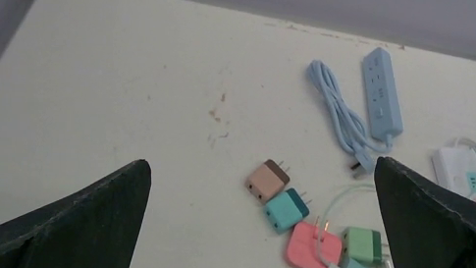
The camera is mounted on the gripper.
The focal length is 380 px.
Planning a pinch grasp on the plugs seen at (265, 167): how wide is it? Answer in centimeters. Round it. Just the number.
5
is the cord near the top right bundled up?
yes, it's bundled up
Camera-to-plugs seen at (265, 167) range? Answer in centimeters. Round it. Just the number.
50
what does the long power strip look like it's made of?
it looks like it's made of plastic.
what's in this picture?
a pale tabletop with a blue power strip and its bundled cord, several small colourful plugs or chargers, a thin pale cable and a white item at the right edge, with dark gripper fingers at the bottom corners.
